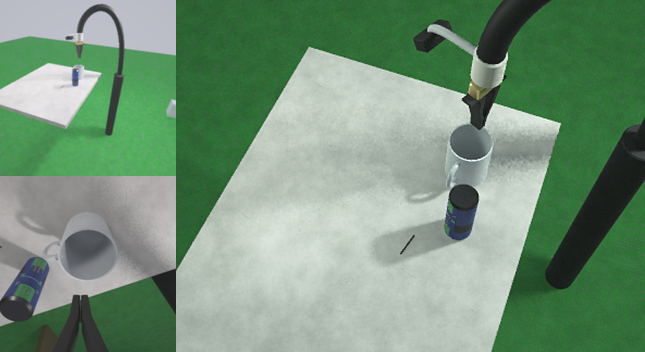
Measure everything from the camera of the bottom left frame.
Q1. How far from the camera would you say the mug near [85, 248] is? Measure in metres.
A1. 0.324

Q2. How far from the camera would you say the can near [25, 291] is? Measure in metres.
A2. 0.236

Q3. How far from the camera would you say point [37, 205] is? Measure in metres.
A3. 0.284

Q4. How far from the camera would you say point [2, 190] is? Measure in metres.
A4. 0.270

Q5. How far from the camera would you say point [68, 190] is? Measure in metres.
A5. 0.274

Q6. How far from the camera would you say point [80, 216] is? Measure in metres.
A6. 0.267

